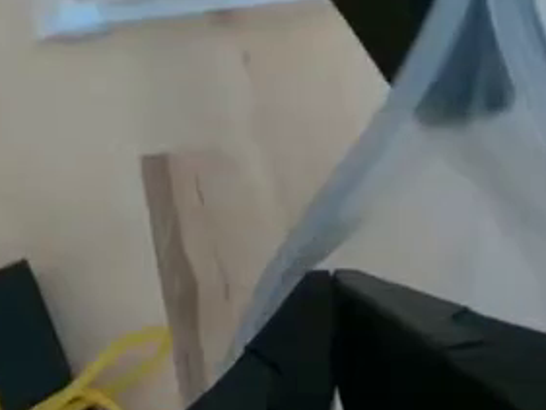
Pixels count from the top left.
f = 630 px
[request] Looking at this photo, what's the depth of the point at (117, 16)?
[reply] Close to 0.232 meters.
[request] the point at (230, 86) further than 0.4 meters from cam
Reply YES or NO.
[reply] NO
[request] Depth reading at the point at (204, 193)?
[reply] About 0.214 meters from the camera.
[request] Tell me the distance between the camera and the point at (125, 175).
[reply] I'd say 0.212 meters.
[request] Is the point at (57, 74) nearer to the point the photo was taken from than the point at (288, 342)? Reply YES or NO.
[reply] NO
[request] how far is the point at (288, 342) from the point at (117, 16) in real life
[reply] Best guess: 0.188 meters.
